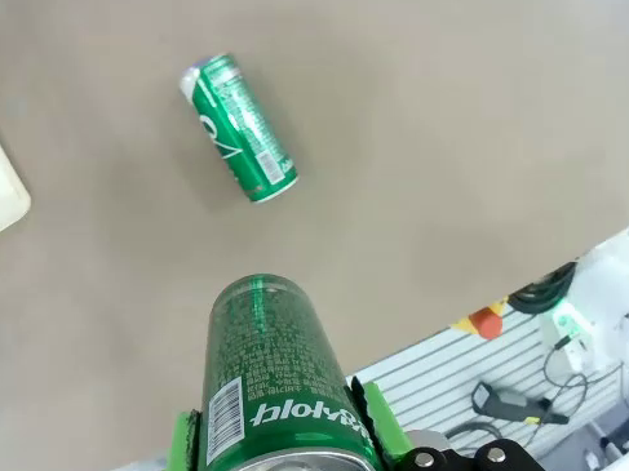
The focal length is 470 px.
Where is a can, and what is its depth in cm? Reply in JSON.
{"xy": [216, 88], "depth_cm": 36.1}
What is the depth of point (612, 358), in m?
0.572
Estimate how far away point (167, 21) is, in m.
0.372
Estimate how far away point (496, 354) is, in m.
0.713
